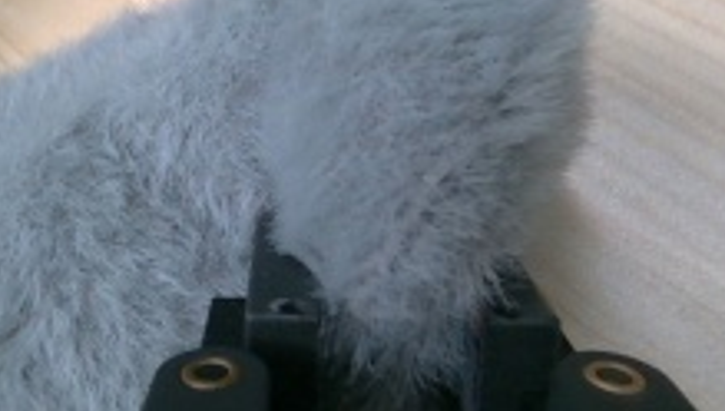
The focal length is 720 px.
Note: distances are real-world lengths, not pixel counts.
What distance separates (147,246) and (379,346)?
0.134 ft

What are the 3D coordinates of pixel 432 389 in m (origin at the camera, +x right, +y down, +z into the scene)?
(0.008, 0.022, 0.086)

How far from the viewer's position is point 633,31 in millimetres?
158

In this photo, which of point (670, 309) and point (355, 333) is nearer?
point (355, 333)

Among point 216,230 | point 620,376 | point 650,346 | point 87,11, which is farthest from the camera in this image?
point 87,11

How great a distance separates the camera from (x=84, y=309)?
0.10 meters

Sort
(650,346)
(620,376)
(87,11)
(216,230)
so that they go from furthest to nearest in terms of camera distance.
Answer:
(87,11), (650,346), (216,230), (620,376)

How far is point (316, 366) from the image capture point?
0.07m

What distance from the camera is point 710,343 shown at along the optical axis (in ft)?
0.42

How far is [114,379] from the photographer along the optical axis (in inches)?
3.83

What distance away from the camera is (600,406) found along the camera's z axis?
66mm

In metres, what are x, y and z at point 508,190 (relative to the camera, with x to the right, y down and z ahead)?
(0.017, -0.002, 0.086)

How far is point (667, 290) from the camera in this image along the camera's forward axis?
0.439ft

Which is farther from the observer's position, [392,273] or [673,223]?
[673,223]

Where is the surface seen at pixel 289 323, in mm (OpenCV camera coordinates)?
(-8, 12, 74)

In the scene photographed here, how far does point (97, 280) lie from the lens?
0.346ft

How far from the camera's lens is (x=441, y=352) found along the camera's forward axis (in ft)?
0.28

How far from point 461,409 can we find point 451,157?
0.03 metres

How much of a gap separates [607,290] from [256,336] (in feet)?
0.28

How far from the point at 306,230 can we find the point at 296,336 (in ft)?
0.06

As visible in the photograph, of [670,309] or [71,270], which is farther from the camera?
[670,309]

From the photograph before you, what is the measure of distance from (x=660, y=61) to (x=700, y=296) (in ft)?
0.17
